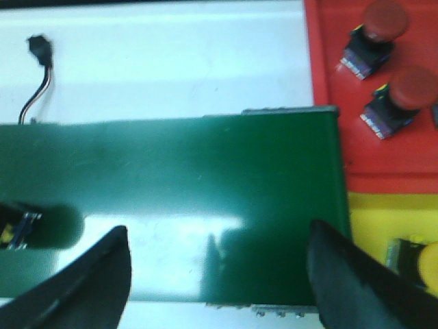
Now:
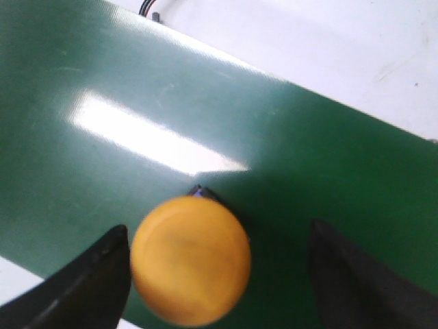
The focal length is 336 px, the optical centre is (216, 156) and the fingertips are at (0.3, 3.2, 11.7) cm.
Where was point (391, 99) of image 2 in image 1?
[204, 103]
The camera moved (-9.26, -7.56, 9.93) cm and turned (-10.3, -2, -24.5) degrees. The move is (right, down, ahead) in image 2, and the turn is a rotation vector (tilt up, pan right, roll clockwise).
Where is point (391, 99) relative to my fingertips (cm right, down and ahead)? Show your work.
Match in image 1: (204, 103)
Lens distortion: small
Without the rotation = (204, 103) rotated by (10.3, 2, 24.5) degrees = (252, 43)
Disparity in x = 252 - 391 = -139 px
Pixels from centre = 252 - 216 = 36 px
Depth = (focal length * move right - pixels from centre * move ahead) / disparity = (336 * (-9.26) - 36 * 9.93) / (-139) = (-3111.36 - 357.48) / (-139) = -3468.84 / (-139) = 25.0 cm
Right of the camera = (x - centre x) * depth / focal length = (391 - 216) * 25.0 / 336 = 13.0 cm
Down from the camera = (y - centre y) * depth / focal length = (99 - 156) * 25.0 / 336 = -4.2 cm
From the fingertips = (right, down, depth) - fingertips = (13.0, -4.2, 25.0) - (0.3, 3.2, 11.7) = (12.7, -7.4, 13.3) cm
Is that point where the fingertips would close? no
